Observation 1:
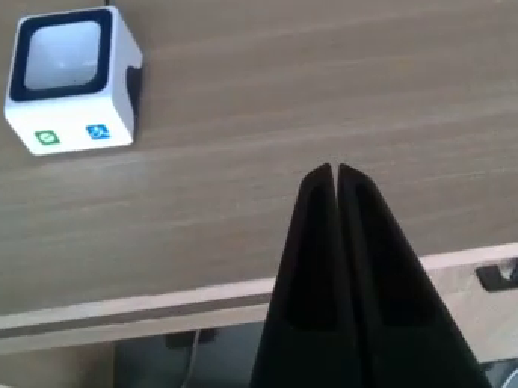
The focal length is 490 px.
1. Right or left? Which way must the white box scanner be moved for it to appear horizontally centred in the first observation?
right
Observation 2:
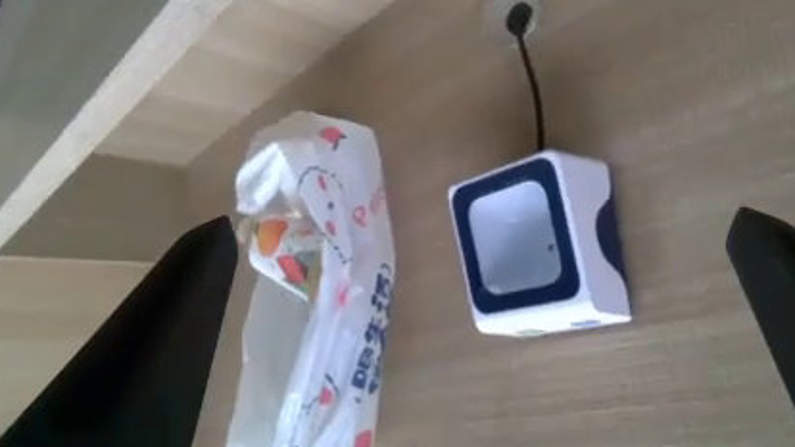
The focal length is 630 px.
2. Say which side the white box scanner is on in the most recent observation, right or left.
right
